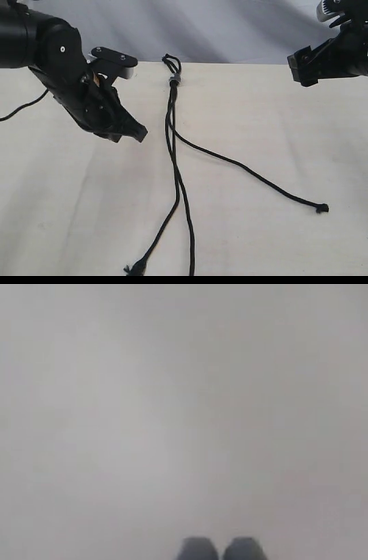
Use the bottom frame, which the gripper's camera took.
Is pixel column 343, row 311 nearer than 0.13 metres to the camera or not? No
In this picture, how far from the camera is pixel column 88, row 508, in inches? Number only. 9.1
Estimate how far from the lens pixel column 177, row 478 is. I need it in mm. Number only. 227
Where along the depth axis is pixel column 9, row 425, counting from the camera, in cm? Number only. 23.6
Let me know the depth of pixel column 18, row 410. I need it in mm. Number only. 235
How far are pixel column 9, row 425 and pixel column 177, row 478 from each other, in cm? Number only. 6.1
